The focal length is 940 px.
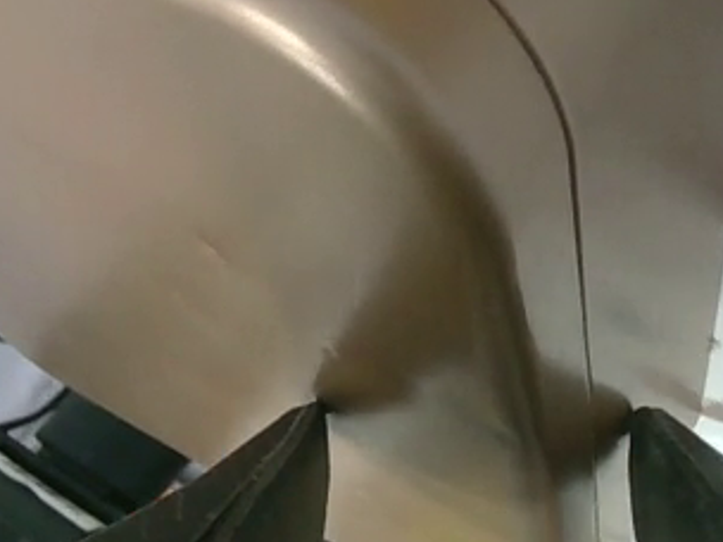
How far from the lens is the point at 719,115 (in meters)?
0.120

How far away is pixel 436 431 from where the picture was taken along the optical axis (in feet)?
0.390

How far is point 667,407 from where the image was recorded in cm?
16.3

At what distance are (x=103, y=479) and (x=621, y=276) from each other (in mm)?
344

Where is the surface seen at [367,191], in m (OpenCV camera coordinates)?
(0.001, -0.007, 0.080)

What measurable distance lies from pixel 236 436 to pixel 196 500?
3.49 inches

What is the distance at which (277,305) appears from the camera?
116mm

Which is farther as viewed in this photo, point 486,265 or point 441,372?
point 441,372

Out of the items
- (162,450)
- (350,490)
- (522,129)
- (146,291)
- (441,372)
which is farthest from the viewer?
(162,450)

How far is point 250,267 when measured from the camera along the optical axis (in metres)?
0.110

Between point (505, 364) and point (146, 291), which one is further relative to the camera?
point (146, 291)

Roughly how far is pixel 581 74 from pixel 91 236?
0.267 ft

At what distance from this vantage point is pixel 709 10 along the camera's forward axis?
0.333 ft

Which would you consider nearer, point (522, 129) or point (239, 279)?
point (522, 129)

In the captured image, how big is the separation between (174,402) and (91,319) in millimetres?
29

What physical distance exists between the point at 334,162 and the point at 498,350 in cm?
2.6

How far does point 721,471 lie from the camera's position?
0.107 metres

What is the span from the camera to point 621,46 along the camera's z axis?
8.5 cm

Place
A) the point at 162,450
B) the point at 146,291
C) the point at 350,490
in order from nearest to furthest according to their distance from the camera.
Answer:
the point at 146,291
the point at 350,490
the point at 162,450

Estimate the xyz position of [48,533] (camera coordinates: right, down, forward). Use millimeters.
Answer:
(-121, 103, 380)

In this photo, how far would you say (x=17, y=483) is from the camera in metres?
0.394

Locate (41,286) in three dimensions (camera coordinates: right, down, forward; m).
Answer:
(-0.059, 0.003, 0.184)

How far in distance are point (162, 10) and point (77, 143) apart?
0.039 meters
